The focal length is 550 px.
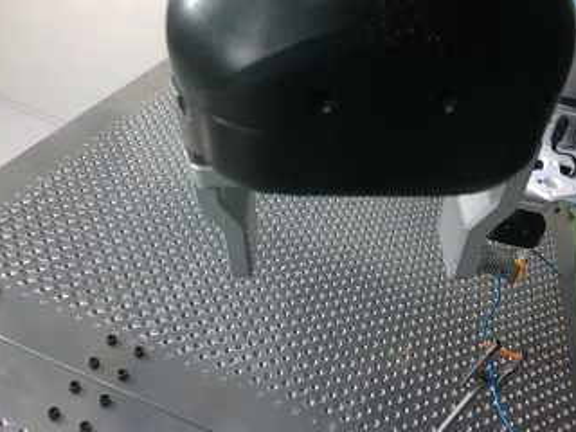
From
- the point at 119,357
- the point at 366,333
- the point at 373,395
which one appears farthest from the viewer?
the point at 366,333

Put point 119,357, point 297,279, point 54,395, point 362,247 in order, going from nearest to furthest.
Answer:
point 54,395 → point 119,357 → point 297,279 → point 362,247

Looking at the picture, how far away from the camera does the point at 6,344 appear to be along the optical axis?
523 millimetres

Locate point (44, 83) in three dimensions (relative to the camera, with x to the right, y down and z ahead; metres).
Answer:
(-0.832, -0.451, 1.931)

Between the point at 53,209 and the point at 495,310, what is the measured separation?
58.5cm

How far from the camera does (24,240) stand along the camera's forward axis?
626mm

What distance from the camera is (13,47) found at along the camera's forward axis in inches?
73.99

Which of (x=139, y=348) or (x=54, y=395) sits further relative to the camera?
(x=139, y=348)

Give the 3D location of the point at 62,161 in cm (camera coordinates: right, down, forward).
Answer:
(-30.1, -7.3, 74.9)

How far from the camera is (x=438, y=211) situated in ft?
2.94

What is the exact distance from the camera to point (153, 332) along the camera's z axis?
0.57m

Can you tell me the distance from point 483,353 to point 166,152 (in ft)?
1.71

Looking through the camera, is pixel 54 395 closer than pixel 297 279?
Yes

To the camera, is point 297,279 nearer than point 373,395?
No

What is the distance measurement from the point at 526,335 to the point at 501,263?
0.17 metres

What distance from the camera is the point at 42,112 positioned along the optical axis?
2.01 m

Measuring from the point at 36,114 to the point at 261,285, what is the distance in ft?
5.49

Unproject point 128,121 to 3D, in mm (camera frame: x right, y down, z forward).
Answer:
(-244, -145, 860)

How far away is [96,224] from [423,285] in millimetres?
433

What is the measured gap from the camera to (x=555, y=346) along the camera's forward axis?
2.346 ft

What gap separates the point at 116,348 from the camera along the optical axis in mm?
548

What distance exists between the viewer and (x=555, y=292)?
808 millimetres

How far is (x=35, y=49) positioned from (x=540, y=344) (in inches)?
69.96
